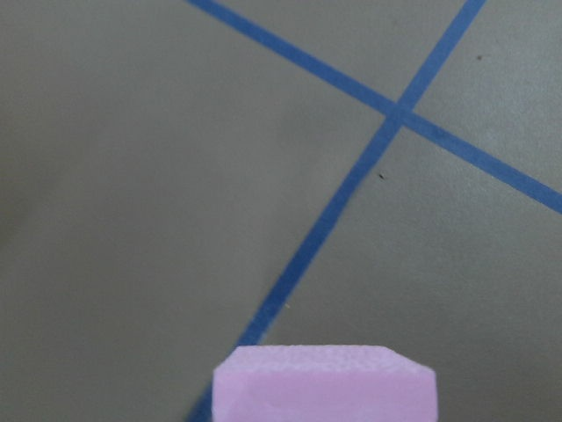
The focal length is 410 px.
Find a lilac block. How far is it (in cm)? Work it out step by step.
Location: (264, 382)
Edge pixels: (213, 383), (435, 383)
Size in pixels = 435 − 213 = 222 px
Physical size ≈ 5.8 cm
Depth = focal length × physical size ÷ size in pixels = 410 × 5.8 ÷ 222 = 10.7 cm
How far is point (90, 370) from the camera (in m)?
0.211
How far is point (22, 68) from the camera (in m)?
0.261
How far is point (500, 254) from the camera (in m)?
0.212
